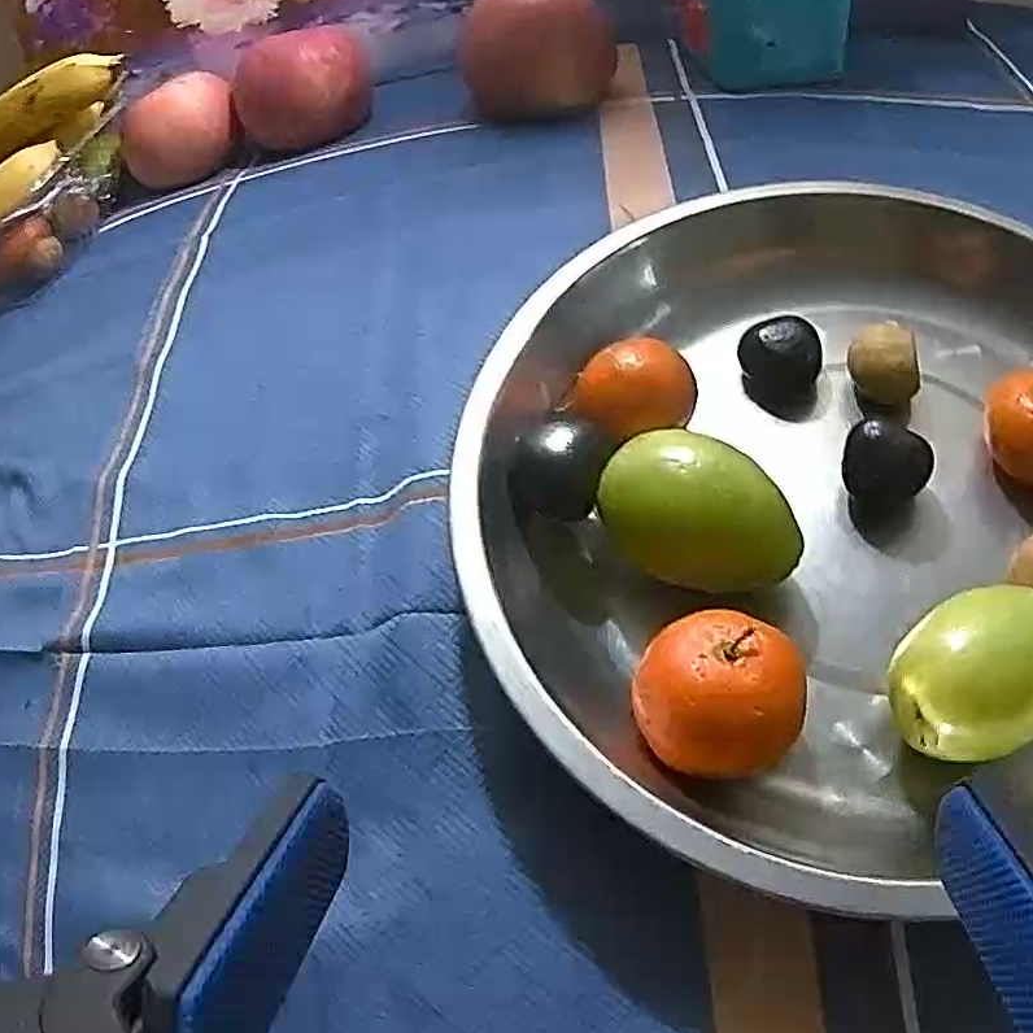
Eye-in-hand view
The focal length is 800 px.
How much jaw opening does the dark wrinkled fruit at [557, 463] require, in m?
0.02 metres

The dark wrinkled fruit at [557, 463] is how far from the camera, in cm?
20 centimetres

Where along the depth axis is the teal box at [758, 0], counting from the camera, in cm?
30 centimetres

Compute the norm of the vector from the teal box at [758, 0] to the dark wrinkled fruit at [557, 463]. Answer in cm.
27 centimetres

